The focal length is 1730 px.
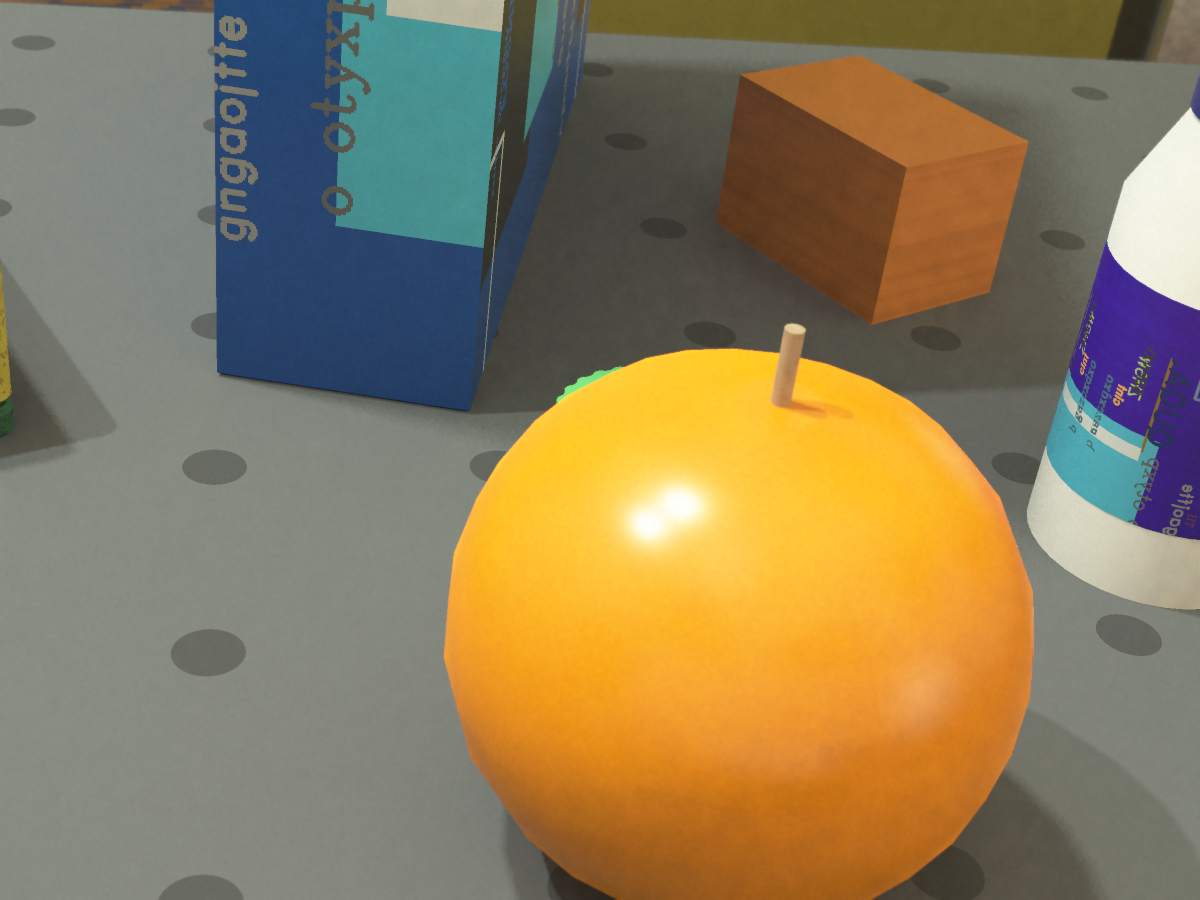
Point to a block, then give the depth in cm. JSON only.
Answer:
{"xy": [868, 185], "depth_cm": 37.4}

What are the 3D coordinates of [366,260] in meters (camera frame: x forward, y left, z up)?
(0.318, 0.043, 0.035)

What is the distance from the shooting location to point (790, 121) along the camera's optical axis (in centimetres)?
38.9

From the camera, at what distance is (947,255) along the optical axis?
0.387m

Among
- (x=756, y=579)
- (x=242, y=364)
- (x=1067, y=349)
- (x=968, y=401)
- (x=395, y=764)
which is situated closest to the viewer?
(x=756, y=579)

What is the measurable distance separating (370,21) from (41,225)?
0.398ft

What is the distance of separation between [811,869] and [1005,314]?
8.70 inches

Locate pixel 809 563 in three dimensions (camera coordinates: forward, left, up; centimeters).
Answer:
(19.4, -2.3, -1.3)

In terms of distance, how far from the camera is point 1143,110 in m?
0.521

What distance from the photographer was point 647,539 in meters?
0.196

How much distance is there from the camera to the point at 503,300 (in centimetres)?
36.5

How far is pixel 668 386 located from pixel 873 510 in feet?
0.102

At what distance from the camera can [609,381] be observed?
0.727ft

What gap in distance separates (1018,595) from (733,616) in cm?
4.1

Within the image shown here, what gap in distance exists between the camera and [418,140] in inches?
11.99

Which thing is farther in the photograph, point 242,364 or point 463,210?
point 242,364

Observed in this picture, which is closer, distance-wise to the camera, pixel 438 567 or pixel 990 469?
pixel 438 567

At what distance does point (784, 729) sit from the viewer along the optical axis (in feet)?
0.629
